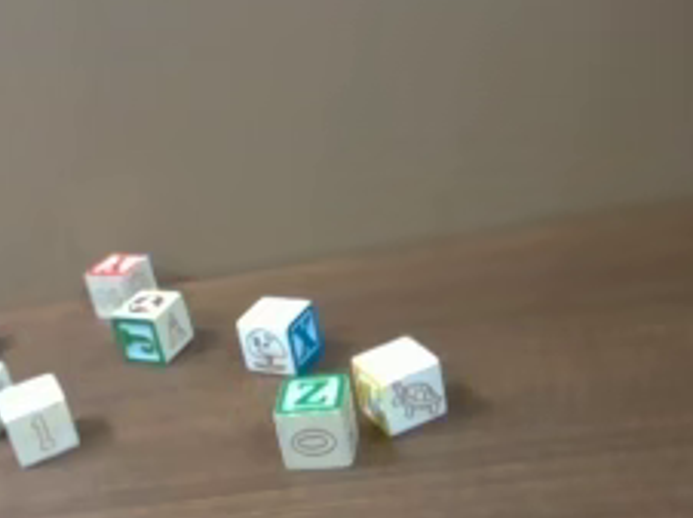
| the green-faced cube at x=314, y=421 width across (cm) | 3.5 |
